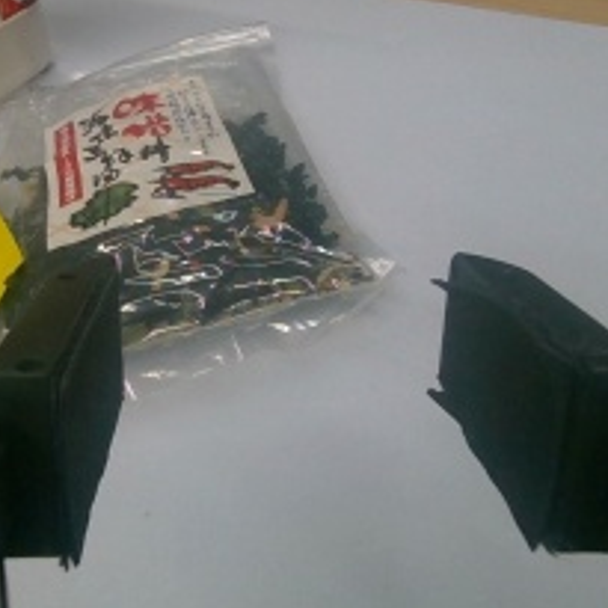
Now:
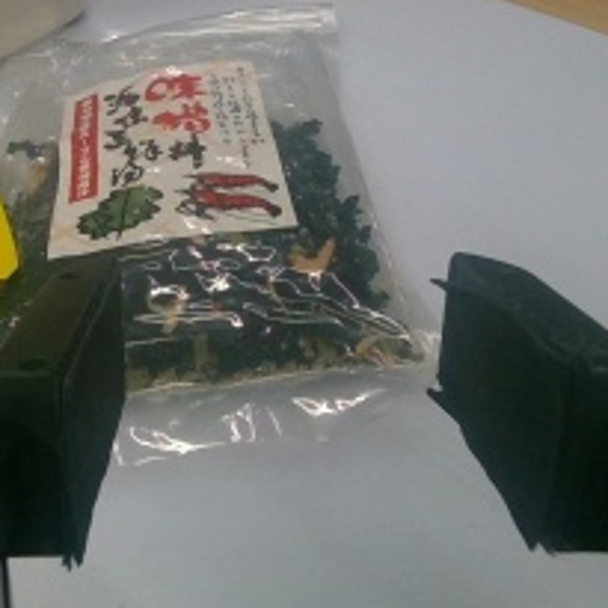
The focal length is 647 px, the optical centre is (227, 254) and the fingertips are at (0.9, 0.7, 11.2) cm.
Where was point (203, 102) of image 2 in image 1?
[163, 112]
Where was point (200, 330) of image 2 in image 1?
[183, 285]
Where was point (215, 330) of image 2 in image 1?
[195, 283]
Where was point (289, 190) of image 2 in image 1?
[245, 167]
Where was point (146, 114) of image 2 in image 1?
[116, 129]
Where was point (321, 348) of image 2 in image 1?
[287, 284]
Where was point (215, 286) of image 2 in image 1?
[190, 248]
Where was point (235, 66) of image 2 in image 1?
[187, 81]
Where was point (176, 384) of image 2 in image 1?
[169, 328]
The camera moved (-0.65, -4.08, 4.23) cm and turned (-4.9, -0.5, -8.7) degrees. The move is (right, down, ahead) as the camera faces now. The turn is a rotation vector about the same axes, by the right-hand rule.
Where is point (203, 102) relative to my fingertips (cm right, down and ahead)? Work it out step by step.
Same point in image 1: (163, 112)
Lens distortion: small
With the camera's turn undone = (163, 112) rotated by (4.9, 0.5, 8.7) degrees = (194, 45)
Parallax in y = 45 − 102 = -57 px
Pixels from centre = 45 − 254 = -209 px
Depth = (focal length × move down − pixels from centre × move ahead) / parallax = (647 × (-4.08) − (-209) × 4.23) / (-57) = (-2639.76 − (-884.07)) / (-57) = -1755.69 / (-57) = 30.8 cm
Right of the camera = (x − centre x) × depth / focal length = (203 − 227) × 30.8 / 647 = -1.1 cm
Down from the camera = (y − centre y) × depth / focal length = (102 − 254) × 30.8 / 647 = -7.2 cm
Offset = (right, down, depth) − fingertips = (-1.1, -7.2, 30.8) − (0.9, 0.7, 11.2) = (-2.0, -7.9, 19.6) cm
Between the fingers? no
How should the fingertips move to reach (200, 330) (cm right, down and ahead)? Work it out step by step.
Same point in image 1: (183, 285)
Lens distortion: small
With the camera's turn undone = (183, 285) rotated by (4.9, 0.5, 8.7) degrees = (189, 223)
Parallax in y = 223 − 330 = -107 px
Pixels from centre = 223 − 254 = -31 px
Depth = (focal length × move down − pixels from centre × move ahead) / parallax = (647 × (-4.08) − (-31) × 4.23) / (-107) = (-2639.76 − (-131.13)) / (-107) = -2508.63 / (-107) = 23.4 cm
Right of the camera = (x − centre x) × depth / focal length = (200 − 227) × 23.4 / 647 = -1.0 cm
Down from the camera = (y − centre y) × depth / focal length = (330 − 254) × 23.4 / 647 = 2.7 cm
Offset = (right, down, depth) − fingertips = (-1.0, 2.7, 23.4) − (0.9, 0.7, 11.2) = (-1.9, 2.0, 12.2) cm
Between the fingers? no
